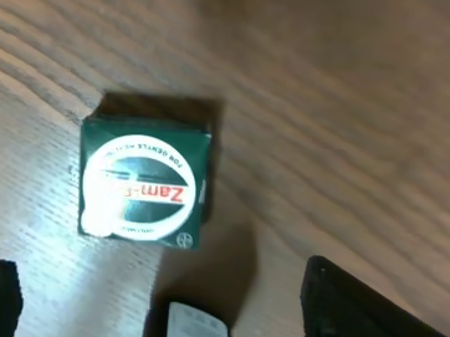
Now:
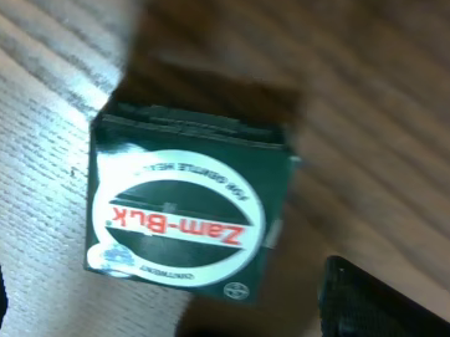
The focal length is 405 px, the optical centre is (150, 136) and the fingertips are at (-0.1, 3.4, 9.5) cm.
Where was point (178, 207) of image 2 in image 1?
[139, 175]
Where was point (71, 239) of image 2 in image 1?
[68, 223]
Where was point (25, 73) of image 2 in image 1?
[38, 99]
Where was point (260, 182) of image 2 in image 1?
[189, 153]
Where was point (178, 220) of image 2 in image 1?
[140, 186]
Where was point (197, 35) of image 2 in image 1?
[147, 68]
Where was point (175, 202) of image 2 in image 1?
[137, 172]
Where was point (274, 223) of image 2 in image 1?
[202, 183]
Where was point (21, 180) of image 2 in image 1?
[33, 178]
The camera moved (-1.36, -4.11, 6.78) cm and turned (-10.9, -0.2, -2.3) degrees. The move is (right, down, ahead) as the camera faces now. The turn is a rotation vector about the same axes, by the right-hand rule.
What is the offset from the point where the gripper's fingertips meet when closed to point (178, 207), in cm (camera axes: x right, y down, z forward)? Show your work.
In image 1: (139, 175)
Lens distortion: small
Corrected for the turn = (139, 175) rotated by (10.9, 0.2, 2.3) degrees = (140, 97)
Disparity in y = 97 - 207 = -110 px
Pixels from centre = 97 - 136 = -39 px
Depth = (focal length * move down - pixels from centre * move ahead) / disparity = (405 * (-4.11) - (-39) * 6.78) / (-110) = (-1664.55 - (-264.42)) / (-110) = -1400.13 / (-110) = 12.7 cm
Right of the camera = (x - centre x) * depth / focal length = (178 - 150) * 12.7 / 405 = 0.9 cm
Down from the camera = (y - centre y) * depth / focal length = (207 - 136) * 12.7 / 405 = 2.2 cm
Offset = (right, down, depth) - fingertips = (0.9, 2.2, 12.7) - (-0.1, 3.4, 9.5) = (1.0, -1.2, 3.2) cm
If I closed now, would that point be between the fingertips? no
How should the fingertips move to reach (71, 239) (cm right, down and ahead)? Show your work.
In image 1: (68, 223)
Lens distortion: small
Corrected for the turn = (68, 223) rotated by (10.9, 0.2, 2.3) degrees = (69, 141)
Disparity in y = 141 - 239 = -98 px
Pixels from centre = 141 - 136 = 5 px
Depth = (focal length * move down - pixels from centre * move ahead) / disparity = (405 * (-4.11) - 5 * 6.78) / (-98) = (-1664.55 - 33.9) / (-98) = -1698.45 / (-98) = 17.3 cm
Right of the camera = (x - centre x) * depth / focal length = (71 - 150) * 17.3 / 405 = -3.4 cm
Down from the camera = (y - centre y) * depth / focal length = (239 - 136) * 17.3 / 405 = 4.4 cm
Offset = (right, down, depth) - fingertips = (-3.4, 4.4, 17.3) - (-0.1, 3.4, 9.5) = (-3.3, 1.0, 7.8) cm
If I closed now, would that point be between the fingertips? no
